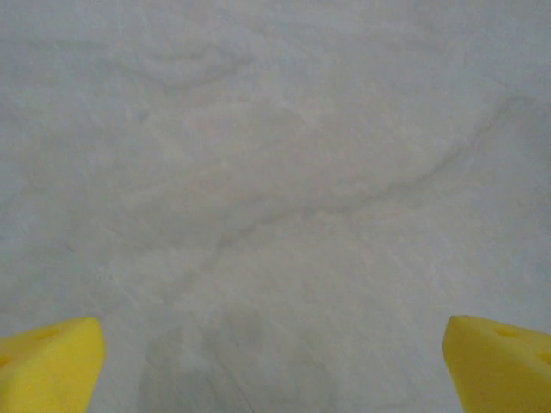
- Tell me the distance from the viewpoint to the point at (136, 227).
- The estimated depth of the point at (136, 227) from the camera is 18.6 centimetres.
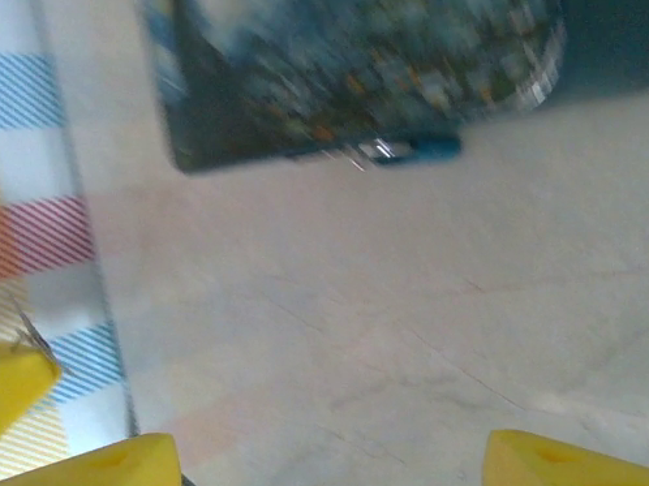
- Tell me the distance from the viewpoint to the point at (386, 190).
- The estimated depth of the point at (386, 190) from the camera is 23.5 centimetres.
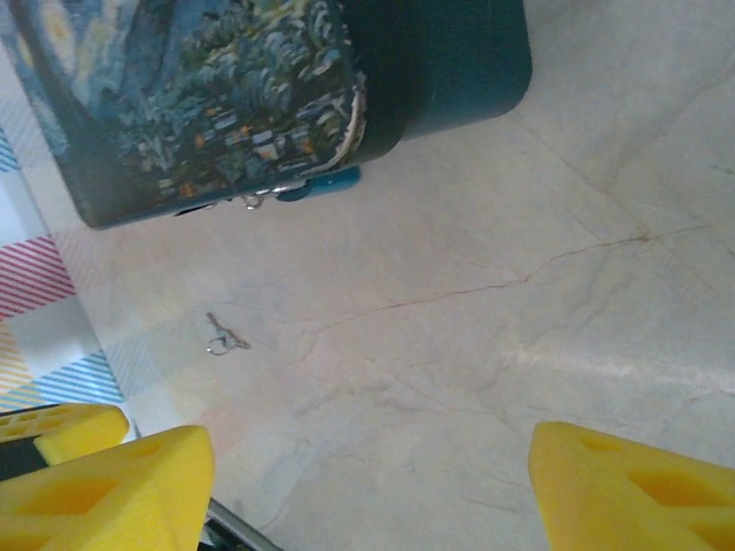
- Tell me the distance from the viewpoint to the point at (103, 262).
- The estimated depth of the point at (103, 262) from the camera is 44.5 centimetres.
